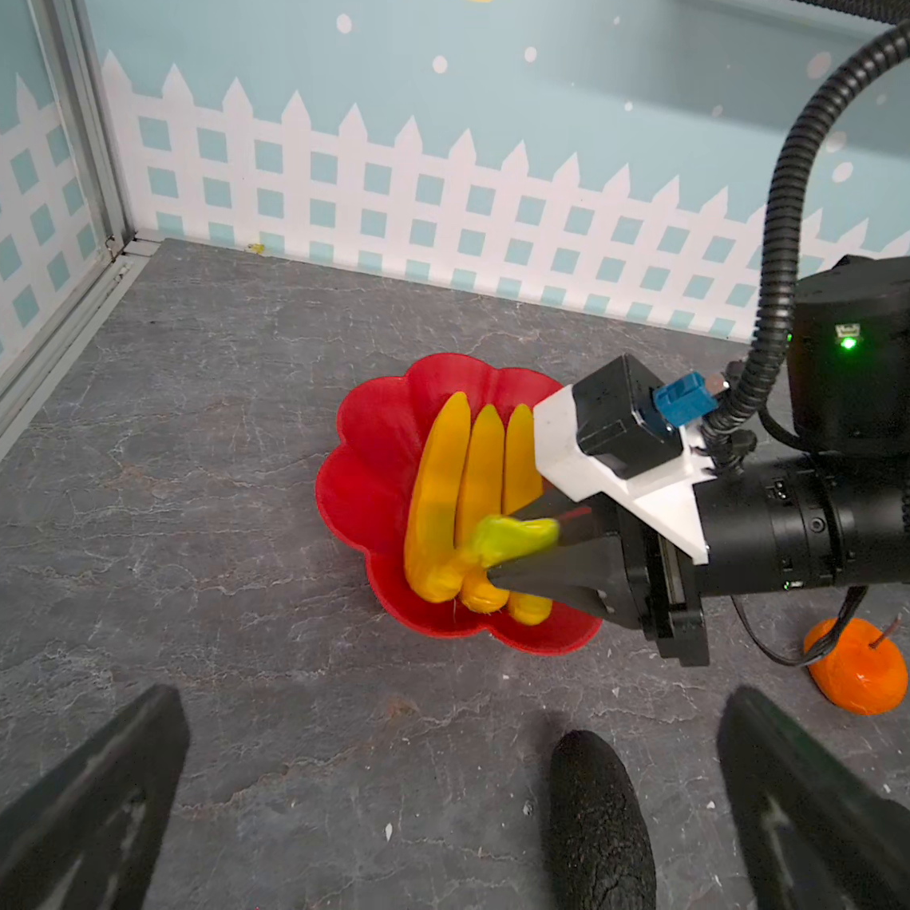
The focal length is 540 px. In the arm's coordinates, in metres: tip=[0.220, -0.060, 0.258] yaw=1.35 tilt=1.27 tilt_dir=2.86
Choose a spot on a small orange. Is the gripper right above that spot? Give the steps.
Small orange: at (861, 675)
Spot straight below the gripper: (347, 907)
Gap right in the image: about 0.333 m
Gap up in the image: about 0.111 m
Image right, in the arm's axes = (cos(yaw), sin(yaw)) = (cos(1.35), sin(1.35)) = (0.219, 0.976)
Image up, in the arm's axes = (-sin(yaw), cos(yaw)) = (-0.976, 0.219)
Move = gap right * image right + gap up * image up = 0.333 * (0.219, 0.976) + 0.111 * (-0.976, 0.219) = (-0.035, 0.349) m
Goal = tip + move = (0.220, -0.060) + (-0.035, 0.349) = (0.185, 0.289) m
Distance to move = sqrt((-0.035)^2 + 0.349^2) = 0.351 m
Lined up (within 0.02 m)? 0.351 >= 0.02, so no
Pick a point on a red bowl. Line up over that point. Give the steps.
Red bowl: at (387, 413)
Spot straight below the gripper: (347, 907)
Gap right in the image: about -0.004 m
Gap up in the image: about 0.290 m
Image right, in the arm's axes = (cos(yaw), sin(yaw)) = (cos(1.35), sin(1.35)) = (0.219, 0.976)
Image up, in the arm's axes = (-sin(yaw), cos(yaw)) = (-0.976, 0.219)
Move = gap right * image right + gap up * image up = -0.004 * (0.219, 0.976) + 0.290 * (-0.976, 0.219) = (-0.284, 0.060) m
Goal = tip + move = (0.220, -0.060) + (-0.284, 0.060) = (-0.064, 0.000) m
Distance to move = sqrt((-0.284)^2 + 0.060^2) = 0.290 m
Lined up already (within 0.02 m)? 0.290 >= 0.02, so no
